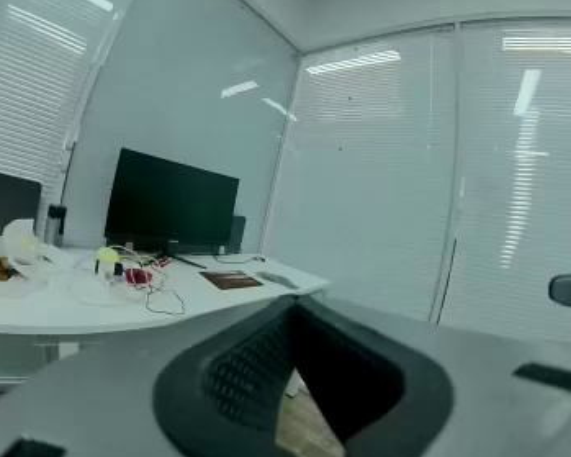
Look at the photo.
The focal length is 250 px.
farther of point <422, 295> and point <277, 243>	point <277, 243>
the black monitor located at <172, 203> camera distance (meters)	1.1
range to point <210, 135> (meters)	1.3
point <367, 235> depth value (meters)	1.4
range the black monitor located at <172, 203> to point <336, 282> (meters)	1.0
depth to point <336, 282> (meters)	1.5
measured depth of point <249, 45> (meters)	1.3
